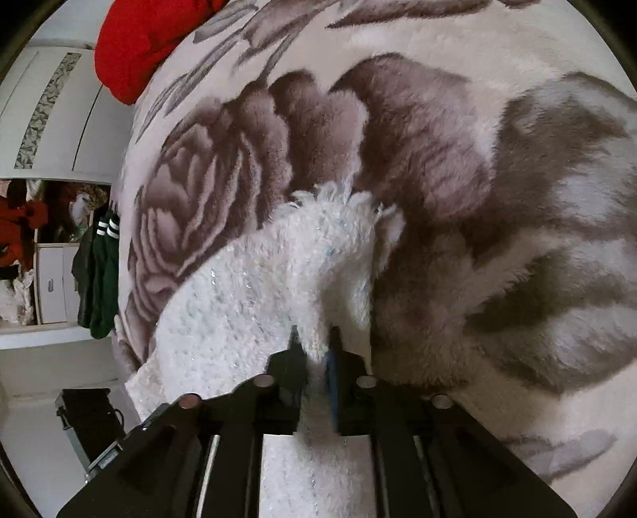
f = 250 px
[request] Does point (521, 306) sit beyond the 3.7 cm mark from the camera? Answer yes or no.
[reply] yes
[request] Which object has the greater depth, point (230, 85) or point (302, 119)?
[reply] point (230, 85)
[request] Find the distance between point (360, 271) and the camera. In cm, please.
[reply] 11
